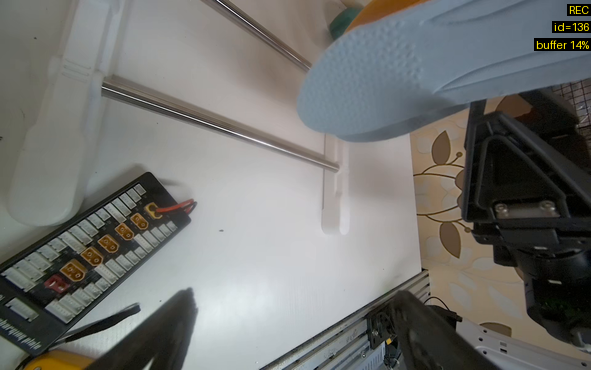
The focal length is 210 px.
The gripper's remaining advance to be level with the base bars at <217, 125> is 22.3 cm.
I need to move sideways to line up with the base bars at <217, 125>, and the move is 10.6 cm left.
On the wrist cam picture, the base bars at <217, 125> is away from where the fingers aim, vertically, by 2.8 cm up.
